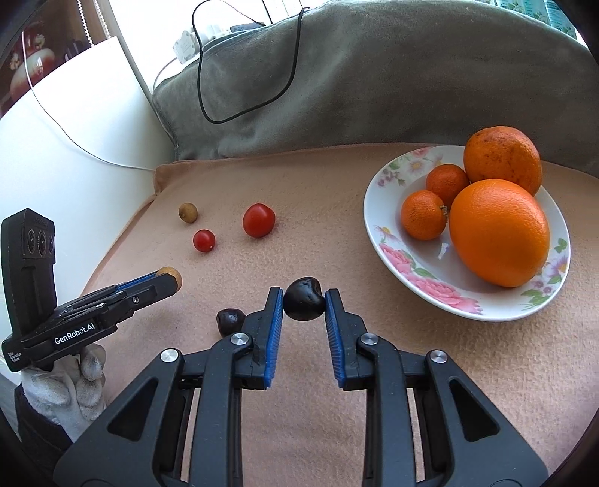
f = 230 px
Give the depth of the spot at (368, 287) relative to the camera. Measure in cm. No need to be exact. Return JSON. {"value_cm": 16}
does the spot at (299, 420) exceed 20 cm in distance from the camera
Return JSON. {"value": false}
Could you check which is nearer to the camera, the spot at (292, 262) or the spot at (218, 77)? Return JSON. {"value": "spot at (292, 262)"}
Find the distance between the spot at (493, 251) and the camera. Measure in cm. No need to be exact. Return JSON. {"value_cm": 9}
Now find how far the spot at (292, 262) is from the spot at (299, 420). Measure in cm. No need to be exact. Return JSON. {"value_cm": 12}
Tell me the distance between the camera and the spot at (310, 147). Measure in cm. No need to be exact. Return JSON. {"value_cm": 28}
In the actual world, the spot at (368, 287) is how far from the spot at (493, 251) in cm? No need to be exact. Return JSON. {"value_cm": 9}
